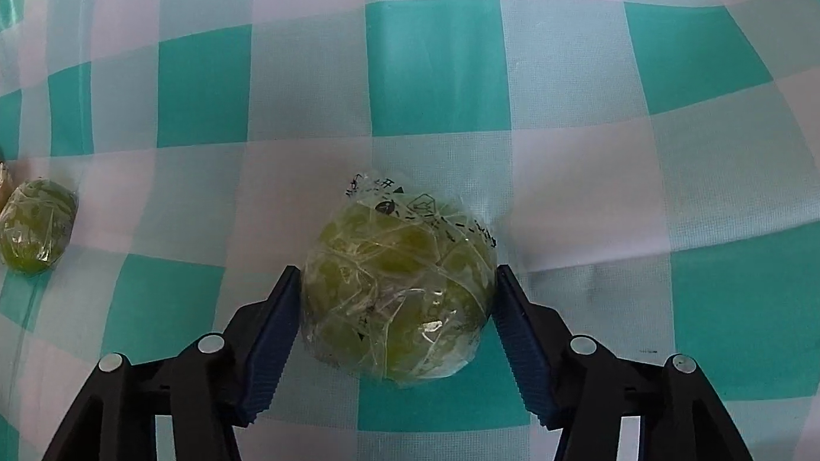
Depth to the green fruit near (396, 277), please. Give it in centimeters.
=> It's 8.8 cm away.
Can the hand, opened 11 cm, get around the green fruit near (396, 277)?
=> yes
